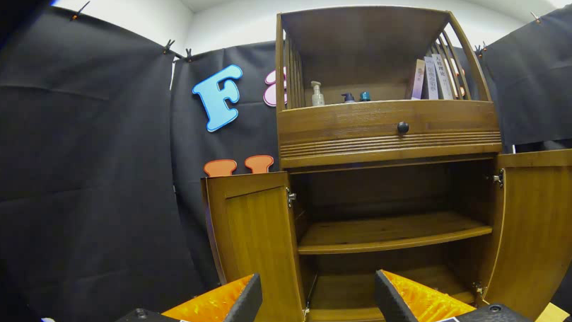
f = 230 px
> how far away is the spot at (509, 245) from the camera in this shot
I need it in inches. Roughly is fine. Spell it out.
Eleven inches.
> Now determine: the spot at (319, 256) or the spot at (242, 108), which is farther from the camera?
The spot at (242, 108).
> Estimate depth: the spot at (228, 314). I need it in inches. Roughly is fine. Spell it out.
Three inches.
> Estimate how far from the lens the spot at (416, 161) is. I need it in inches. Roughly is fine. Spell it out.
Seventeen inches.
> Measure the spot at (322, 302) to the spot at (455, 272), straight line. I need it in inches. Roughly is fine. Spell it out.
Twenty inches.
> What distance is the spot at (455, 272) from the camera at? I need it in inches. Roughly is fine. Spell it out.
Twenty-one inches.
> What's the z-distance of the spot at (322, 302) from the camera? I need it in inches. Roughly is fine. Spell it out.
Twenty-four inches.
